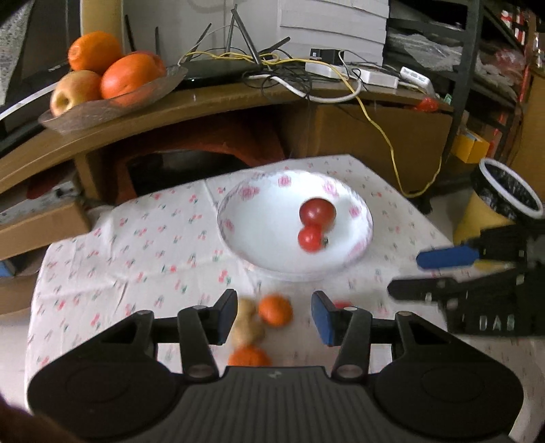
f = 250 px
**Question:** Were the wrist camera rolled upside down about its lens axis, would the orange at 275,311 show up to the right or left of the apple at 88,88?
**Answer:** Left

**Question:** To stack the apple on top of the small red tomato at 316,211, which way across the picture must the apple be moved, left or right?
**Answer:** Right

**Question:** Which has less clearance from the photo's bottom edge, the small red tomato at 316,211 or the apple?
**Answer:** The small red tomato

